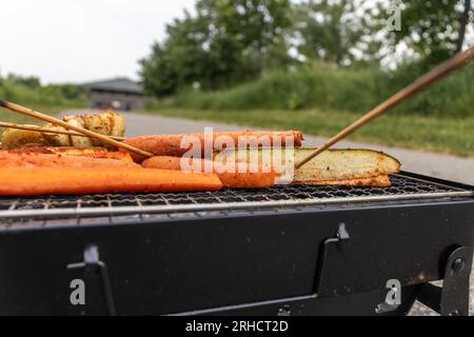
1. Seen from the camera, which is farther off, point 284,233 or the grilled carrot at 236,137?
The grilled carrot at 236,137.
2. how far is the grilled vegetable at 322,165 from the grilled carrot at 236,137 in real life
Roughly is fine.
7 cm.
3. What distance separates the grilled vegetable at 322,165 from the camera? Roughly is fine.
50 cm.
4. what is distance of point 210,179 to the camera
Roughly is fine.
46 cm.
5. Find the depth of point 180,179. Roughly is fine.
45 cm.
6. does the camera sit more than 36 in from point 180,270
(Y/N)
N.
